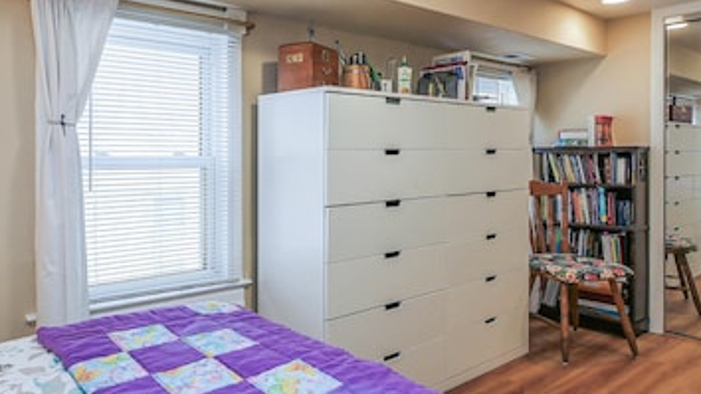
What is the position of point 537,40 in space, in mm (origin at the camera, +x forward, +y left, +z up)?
(3585, -1178, 1022)

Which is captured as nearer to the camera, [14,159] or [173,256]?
[14,159]

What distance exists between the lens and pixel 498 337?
336 cm

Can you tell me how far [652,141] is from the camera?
405 centimetres

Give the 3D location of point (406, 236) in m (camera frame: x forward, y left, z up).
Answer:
(2.73, -0.26, -0.19)

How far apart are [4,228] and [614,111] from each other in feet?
13.4

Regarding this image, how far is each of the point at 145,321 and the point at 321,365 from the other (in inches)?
28.0

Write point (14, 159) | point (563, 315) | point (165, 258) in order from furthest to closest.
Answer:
point (563, 315), point (165, 258), point (14, 159)

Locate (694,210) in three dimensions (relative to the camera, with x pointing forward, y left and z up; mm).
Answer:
(3990, -2280, -77)

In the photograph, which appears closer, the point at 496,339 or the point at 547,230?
the point at 496,339

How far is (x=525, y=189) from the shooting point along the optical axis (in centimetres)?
353

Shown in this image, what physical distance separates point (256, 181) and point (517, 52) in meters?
2.31

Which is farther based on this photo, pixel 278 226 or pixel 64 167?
pixel 278 226

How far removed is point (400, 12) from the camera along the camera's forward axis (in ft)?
9.05

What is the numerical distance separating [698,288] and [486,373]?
1807mm

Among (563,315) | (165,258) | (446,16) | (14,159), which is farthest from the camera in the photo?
(563,315)

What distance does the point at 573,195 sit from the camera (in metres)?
4.20

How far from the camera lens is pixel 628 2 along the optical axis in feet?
12.3

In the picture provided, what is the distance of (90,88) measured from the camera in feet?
6.66

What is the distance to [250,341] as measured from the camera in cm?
167

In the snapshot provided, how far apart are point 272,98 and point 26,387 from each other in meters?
1.65

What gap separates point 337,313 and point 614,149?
2.55m

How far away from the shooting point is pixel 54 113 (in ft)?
6.35
